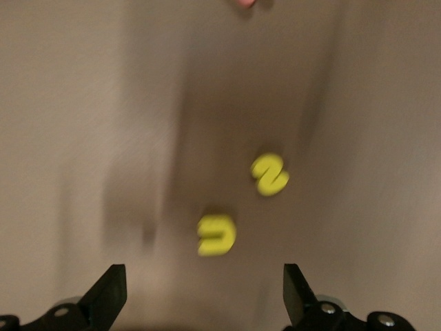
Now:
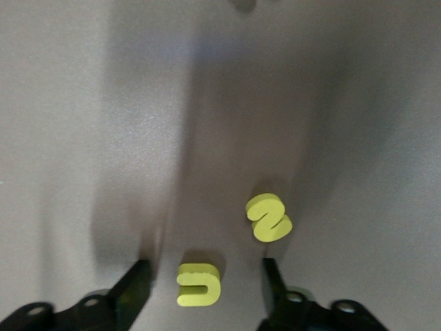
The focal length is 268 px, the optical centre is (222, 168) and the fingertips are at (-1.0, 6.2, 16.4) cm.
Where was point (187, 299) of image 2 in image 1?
[206, 248]
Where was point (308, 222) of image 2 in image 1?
[302, 175]
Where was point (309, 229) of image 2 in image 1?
[302, 181]
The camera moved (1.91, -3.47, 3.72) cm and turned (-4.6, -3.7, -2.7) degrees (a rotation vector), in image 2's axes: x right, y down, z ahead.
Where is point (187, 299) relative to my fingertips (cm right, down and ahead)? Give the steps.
Same point in image 1: (206, 248)
Lens distortion: small
Corrected for the turn = (206, 248) rotated by (4.6, 3.7, 2.7) degrees = (220, 225)
Parallax in y = 225 − 299 = -74 px
Pixels from centre = 225 − 168 = 57 px
Depth = (focal length × move down − pixels from centre × move ahead) / parallax = (268 × (-3.47) − 57 × 3.72) / (-74) = (-929.96 − 212.04) / (-74) = -1142 / (-74) = 15.4 cm
Right of the camera = (x − centre x) × depth / focal length = (187 − 222) × 15.4 / 268 = -2.0 cm
Down from the camera = (y − centre y) × depth / focal length = (299 − 168) × 15.4 / 268 = 7.5 cm
Offset = (right, down, depth) − fingertips = (-2.0, 7.5, 15.4) − (-1.0, 6.2, 16.4) = (-1.0, 1.3, -1.0) cm
Would closing now pinch that exact spot? maybe
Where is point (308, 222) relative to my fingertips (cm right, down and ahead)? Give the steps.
Same point in image 1: (302, 175)
Lens distortion: small
Corrected for the turn = (302, 175) rotated by (4.6, 3.7, 2.7) degrees = (321, 158)
Parallax in y = 158 − 222 = -64 px
Pixels from centre = 158 − 168 = -10 px
Depth = (focal length × move down − pixels from centre × move ahead) / parallax = (268 × (-3.47) − (-10) × 3.72) / (-64) = (-929.96 − (-37.2)) / (-64) = -892.76 / (-64) = 13.9 cm
Right of the camera = (x − centre x) × depth / focal length = (308 − 222) × 13.9 / 268 = 4.5 cm
Down from the camera = (y − centre y) × depth / focal length = (222 − 168) × 13.9 / 268 = 2.8 cm
Offset = (right, down, depth) − fingertips = (4.5, 2.8, 13.9) − (-1.0, 6.2, 16.4) = (5.5, -3.4, -2.5) cm
Would closing now pinch that exact spot? no
